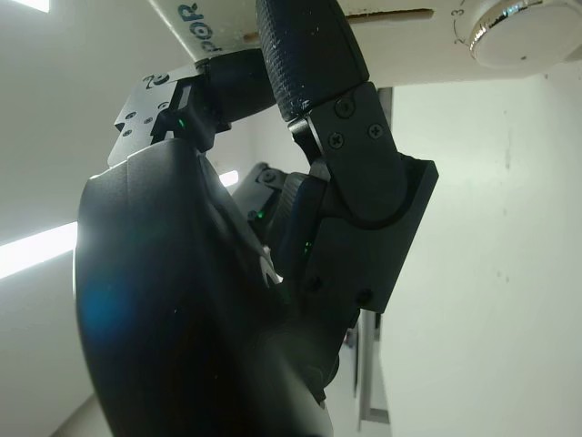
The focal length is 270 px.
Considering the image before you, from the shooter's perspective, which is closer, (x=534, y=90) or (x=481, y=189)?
(x=534, y=90)

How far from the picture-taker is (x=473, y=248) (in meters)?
0.225

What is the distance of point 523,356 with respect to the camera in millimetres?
159

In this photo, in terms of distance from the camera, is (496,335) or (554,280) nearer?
(554,280)

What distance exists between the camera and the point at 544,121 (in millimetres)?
140

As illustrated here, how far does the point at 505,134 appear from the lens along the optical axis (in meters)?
0.178

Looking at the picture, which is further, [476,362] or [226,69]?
[476,362]

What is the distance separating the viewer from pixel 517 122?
0.535 feet

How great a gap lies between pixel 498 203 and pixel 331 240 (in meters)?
0.176

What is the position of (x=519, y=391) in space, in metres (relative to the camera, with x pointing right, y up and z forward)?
(0.146, -0.111, 0.162)

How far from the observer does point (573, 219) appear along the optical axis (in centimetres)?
12.3

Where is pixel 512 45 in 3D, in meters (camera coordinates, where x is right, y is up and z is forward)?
(0.077, 0.056, 0.089)

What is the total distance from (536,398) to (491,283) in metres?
0.074

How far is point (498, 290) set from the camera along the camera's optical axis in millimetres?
188

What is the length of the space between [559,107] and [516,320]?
0.125 meters

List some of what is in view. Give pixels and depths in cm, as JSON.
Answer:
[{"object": "dial", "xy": [508, 32], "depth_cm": 8.4}]

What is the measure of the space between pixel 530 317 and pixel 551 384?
0.035 metres

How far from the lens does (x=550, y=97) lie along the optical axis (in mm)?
135
